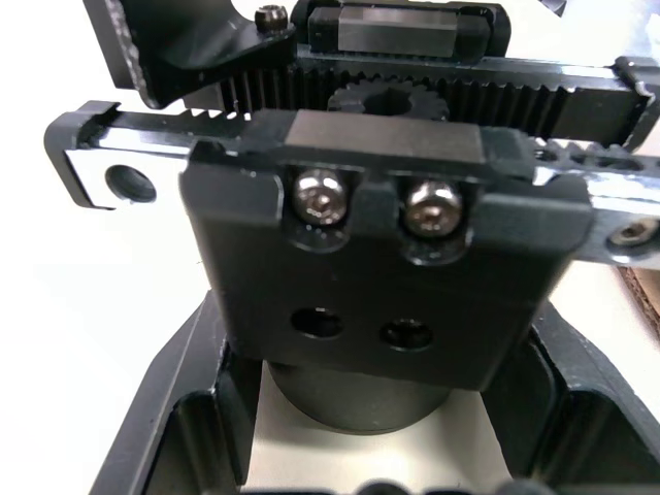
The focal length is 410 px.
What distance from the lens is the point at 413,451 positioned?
83mm

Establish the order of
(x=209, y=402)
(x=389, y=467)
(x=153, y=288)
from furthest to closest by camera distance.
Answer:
(x=153, y=288)
(x=389, y=467)
(x=209, y=402)

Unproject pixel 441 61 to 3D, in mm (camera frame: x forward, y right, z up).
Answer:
(64, 18, 28)

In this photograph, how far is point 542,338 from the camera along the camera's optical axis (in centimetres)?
6.5

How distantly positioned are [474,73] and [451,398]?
0.220ft

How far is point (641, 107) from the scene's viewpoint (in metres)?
0.061

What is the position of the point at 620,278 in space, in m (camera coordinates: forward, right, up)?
(0.112, 0.080, -0.010)

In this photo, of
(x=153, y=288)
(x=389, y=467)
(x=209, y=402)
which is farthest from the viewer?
(x=153, y=288)

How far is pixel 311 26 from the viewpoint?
63 mm

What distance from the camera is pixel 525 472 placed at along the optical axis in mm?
66

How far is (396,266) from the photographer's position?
0.047m

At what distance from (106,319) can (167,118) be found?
0.212 feet

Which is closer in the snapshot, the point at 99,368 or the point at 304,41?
the point at 304,41

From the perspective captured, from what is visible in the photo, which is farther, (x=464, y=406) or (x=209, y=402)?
(x=464, y=406)

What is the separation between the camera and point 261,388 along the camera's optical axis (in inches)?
3.38

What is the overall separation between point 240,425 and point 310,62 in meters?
0.059

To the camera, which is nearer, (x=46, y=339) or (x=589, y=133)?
(x=589, y=133)

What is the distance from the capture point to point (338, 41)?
63mm

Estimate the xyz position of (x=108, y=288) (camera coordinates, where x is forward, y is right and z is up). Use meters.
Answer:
(0.108, -0.058, -0.012)

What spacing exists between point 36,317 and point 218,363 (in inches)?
2.68

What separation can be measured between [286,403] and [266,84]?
6.2 cm

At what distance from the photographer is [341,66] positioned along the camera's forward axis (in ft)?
0.205

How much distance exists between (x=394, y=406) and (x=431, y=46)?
0.063 metres
